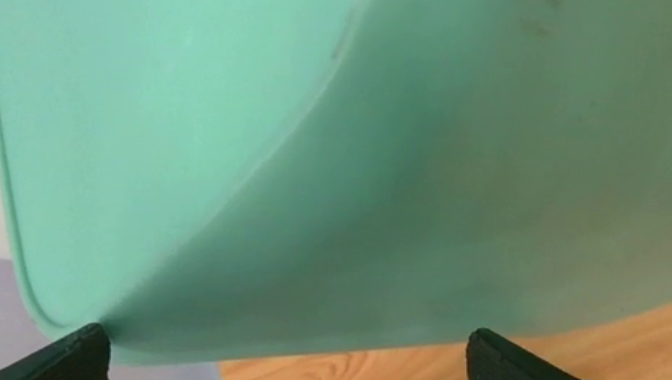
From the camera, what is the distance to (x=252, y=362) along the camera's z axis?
50.5 centimetres

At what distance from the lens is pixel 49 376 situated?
10.2 centimetres

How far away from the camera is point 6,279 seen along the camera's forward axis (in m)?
0.51

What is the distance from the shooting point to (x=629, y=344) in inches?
11.89

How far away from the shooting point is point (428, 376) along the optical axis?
38.1 centimetres

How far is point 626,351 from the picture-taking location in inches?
11.93

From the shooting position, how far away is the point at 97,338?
0.12 meters
